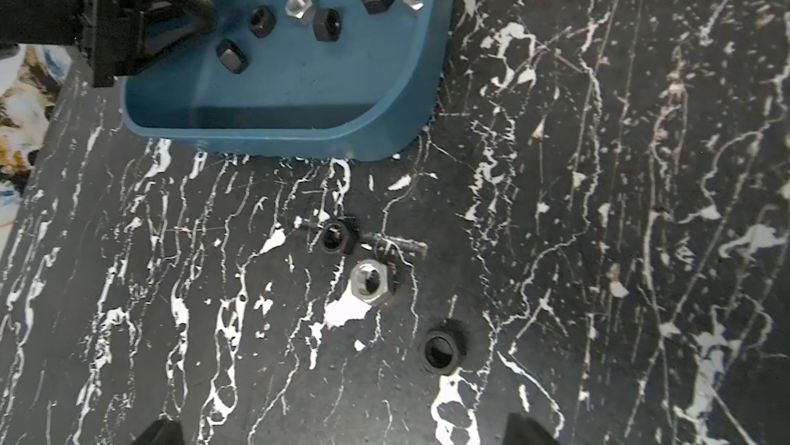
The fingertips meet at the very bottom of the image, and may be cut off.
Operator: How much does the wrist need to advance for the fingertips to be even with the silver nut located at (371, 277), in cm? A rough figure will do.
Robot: 14 cm
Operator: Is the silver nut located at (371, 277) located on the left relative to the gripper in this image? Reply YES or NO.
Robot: NO
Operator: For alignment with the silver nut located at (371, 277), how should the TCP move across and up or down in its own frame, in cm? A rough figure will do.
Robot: right: 1 cm, down: 6 cm
